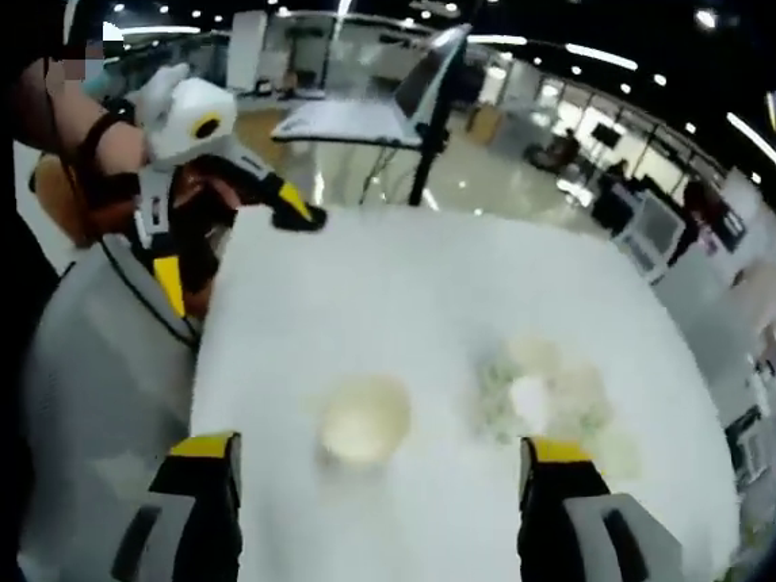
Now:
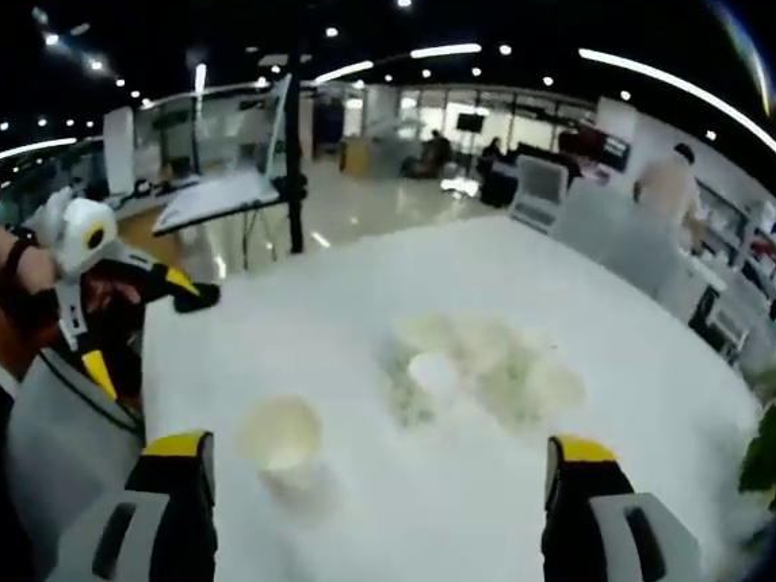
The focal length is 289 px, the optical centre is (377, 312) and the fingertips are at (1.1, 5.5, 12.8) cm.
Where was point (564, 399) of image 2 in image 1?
[619, 468]
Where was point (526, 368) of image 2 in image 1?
[601, 421]
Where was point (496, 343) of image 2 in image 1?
[588, 387]
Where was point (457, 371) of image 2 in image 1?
[548, 404]
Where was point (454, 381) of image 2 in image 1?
[545, 414]
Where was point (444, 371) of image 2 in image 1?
[540, 402]
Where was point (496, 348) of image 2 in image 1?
[585, 393]
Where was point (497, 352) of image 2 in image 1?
[585, 397]
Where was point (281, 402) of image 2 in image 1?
[375, 383]
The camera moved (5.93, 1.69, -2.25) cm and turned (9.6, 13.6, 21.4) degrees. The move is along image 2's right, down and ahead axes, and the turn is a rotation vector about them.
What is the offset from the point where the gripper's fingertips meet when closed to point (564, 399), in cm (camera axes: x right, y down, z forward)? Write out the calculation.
In image 1: (619, 468)
Lens distortion: too large to triangulate
Depth by eye ≈ 24.6 cm
Right of the camera ≈ 19.5 cm
Down from the camera ≈ 9.2 cm
From the fingertips = (right, down, depth) - fingertips = (19.5, 9.2, 24.6) - (1.1, 5.5, 12.8) = (18.4, 3.7, 11.8) cm
Would the fingertips close on that exact spot? no
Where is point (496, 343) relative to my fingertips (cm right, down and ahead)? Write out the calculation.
In image 1: (588, 387)
Lens distortion: too large to triangulate
Depth by eye ≈ 31.7 cm
Right of the camera ≈ 13.9 cm
Down from the camera ≈ 3.6 cm
From the fingertips = (right, down, depth) - fingertips = (13.9, 3.6, 31.7) - (1.1, 5.5, 12.8) = (12.8, -1.9, 18.9) cm
Would the fingertips close on that exact spot? no
